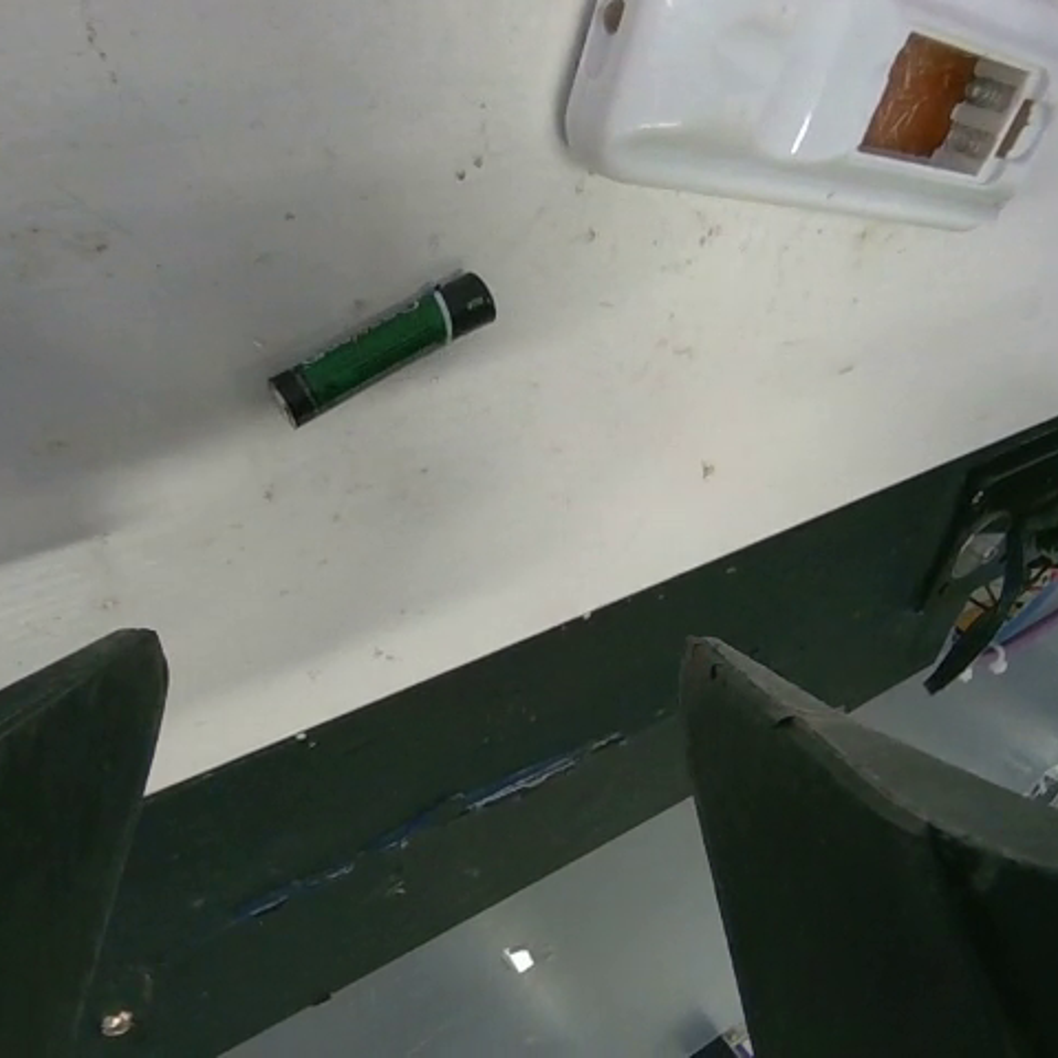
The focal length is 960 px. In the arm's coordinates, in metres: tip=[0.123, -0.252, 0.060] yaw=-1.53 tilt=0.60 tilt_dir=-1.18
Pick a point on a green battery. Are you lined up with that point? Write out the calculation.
Green battery: at (452, 309)
Where the gripper would land if it went straight down: (279, 482)
Offset right in the picture ≈ 0.033 m
Offset up in the picture ≈ 0.031 m
Picture right, in the arm's axes = (cos(yaw), sin(yaw)) = (cos(-1.53), sin(-1.53)) = (0.041, -0.999)
Picture up, in the arm's axes = (-sin(yaw), cos(yaw)) = (0.999, 0.041)
Move = offset right × picture right + offset up × picture up = 0.033 × (0.041, -0.999) + 0.031 × (0.999, 0.041) = (0.032, -0.032) m
Target = tip + move = (0.123, -0.252) + (0.032, -0.032) = (0.155, -0.284) m
Distance to move = √(0.032² + (-0.032)²) = 0.045 m
Lined up (within 0.02 m)? 0.045 ≥ 0.02, so no
